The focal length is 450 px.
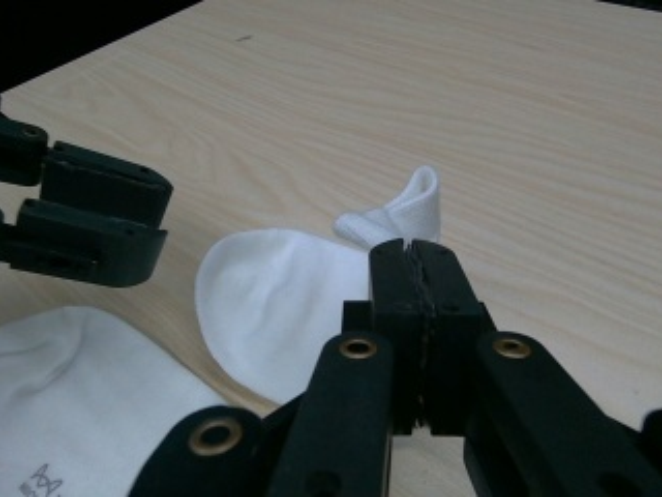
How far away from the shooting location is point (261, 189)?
0.882 feet

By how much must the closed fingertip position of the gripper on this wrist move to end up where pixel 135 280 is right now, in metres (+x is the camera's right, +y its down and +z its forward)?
(-0.084, 0.004, 0.047)

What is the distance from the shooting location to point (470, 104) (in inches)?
11.89

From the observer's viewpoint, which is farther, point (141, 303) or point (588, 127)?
point (588, 127)

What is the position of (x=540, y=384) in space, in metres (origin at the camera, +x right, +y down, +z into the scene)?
(0.029, 0.019, 0.060)

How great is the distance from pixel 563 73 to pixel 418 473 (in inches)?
11.68

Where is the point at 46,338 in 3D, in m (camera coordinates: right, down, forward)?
(-0.122, 0.039, 0.202)

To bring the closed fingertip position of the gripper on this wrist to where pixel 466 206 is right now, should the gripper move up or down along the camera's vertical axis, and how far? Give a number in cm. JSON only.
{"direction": "up", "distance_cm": 2.9}

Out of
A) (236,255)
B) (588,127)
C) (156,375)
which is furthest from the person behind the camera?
(588,127)

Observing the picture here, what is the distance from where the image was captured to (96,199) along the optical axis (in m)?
0.168

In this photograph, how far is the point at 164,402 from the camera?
0.177 m

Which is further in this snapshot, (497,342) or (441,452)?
(441,452)

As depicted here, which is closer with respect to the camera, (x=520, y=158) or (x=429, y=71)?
(x=520, y=158)

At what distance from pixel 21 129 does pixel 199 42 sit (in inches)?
11.49

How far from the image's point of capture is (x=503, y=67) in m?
0.330

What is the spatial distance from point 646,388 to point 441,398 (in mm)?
137

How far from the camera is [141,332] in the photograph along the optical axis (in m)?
0.213

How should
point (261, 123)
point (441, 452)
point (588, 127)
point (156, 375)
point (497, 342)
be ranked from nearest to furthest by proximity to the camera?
point (497, 342) < point (441, 452) < point (156, 375) < point (588, 127) < point (261, 123)

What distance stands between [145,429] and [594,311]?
7.44 inches

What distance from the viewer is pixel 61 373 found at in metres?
0.190

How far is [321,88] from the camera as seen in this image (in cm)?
33.7

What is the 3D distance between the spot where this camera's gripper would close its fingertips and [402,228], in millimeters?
40

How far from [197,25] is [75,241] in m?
0.367

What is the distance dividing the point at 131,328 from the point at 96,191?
7.0 centimetres

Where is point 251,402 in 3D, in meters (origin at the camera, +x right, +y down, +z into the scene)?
(-0.031, 0.062, 0.183)

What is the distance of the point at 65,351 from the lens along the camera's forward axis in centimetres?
19.6

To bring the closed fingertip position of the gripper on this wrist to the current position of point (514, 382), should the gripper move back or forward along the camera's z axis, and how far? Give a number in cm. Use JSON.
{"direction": "back", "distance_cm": 5.0}
